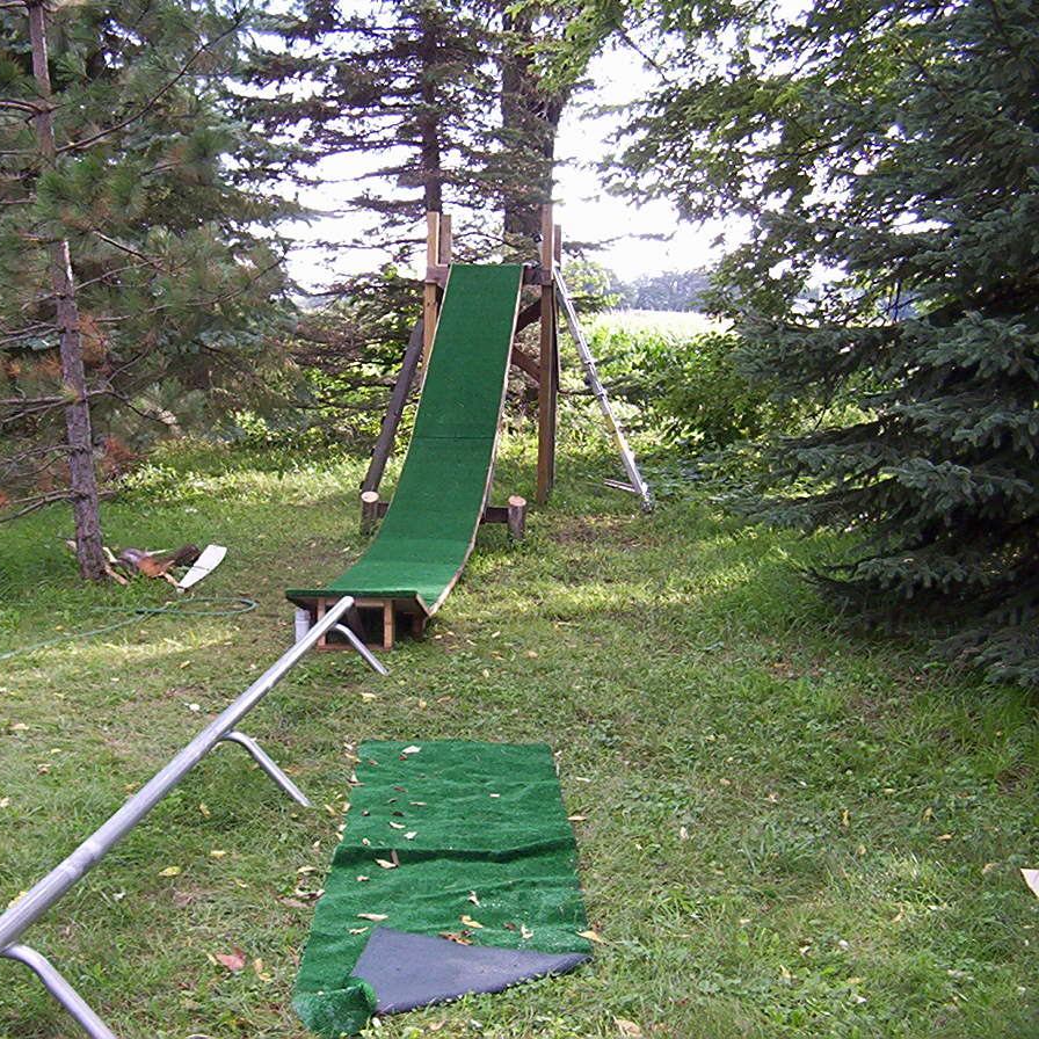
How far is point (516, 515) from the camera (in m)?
10.323
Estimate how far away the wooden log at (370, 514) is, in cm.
1056.0
